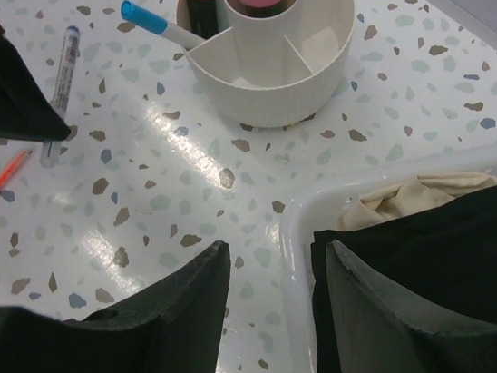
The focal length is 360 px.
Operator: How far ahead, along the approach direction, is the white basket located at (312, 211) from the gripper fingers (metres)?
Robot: 0.073
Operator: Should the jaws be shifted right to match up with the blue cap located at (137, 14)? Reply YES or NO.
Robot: NO
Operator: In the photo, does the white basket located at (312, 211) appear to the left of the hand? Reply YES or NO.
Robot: NO
